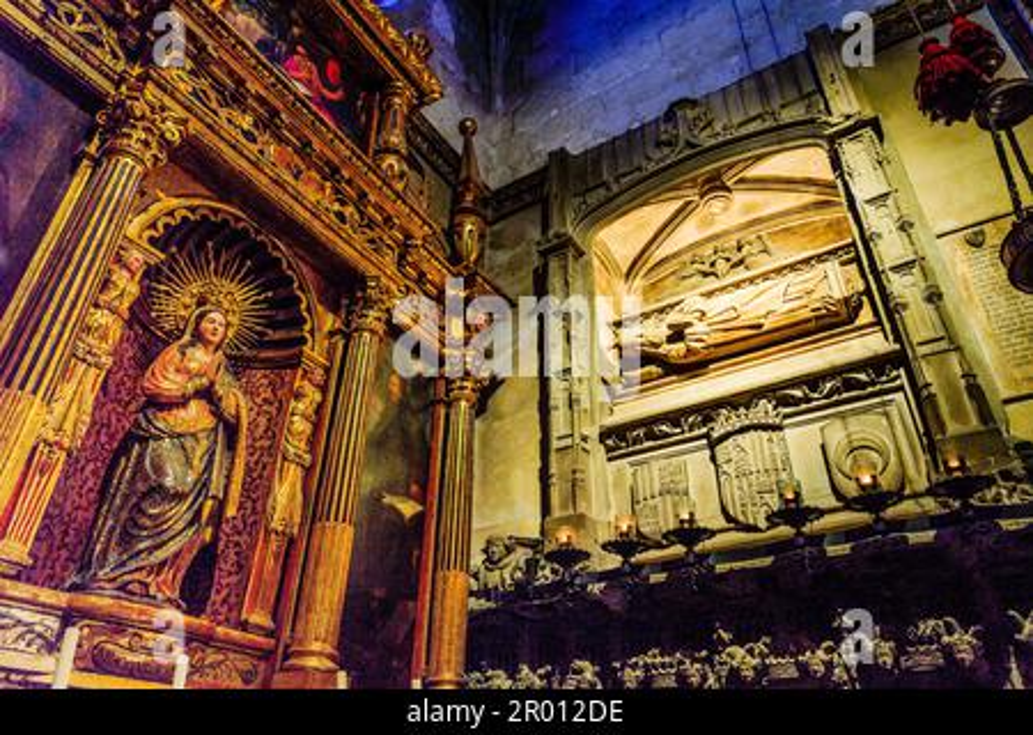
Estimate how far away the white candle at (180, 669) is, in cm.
376.2
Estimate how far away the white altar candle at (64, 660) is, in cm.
329.4
